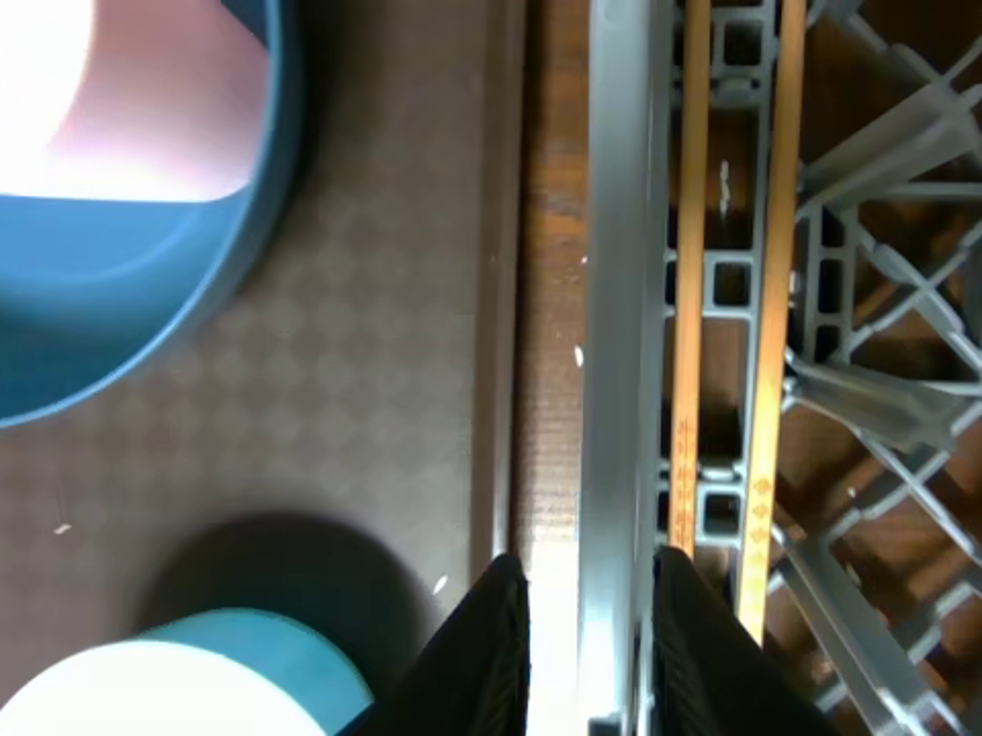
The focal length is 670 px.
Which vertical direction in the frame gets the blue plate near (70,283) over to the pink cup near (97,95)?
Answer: Up
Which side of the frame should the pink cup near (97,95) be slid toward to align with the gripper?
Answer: Right
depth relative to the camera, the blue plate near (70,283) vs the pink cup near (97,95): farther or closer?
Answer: Farther
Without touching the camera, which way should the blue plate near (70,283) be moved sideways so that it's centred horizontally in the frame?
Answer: Right
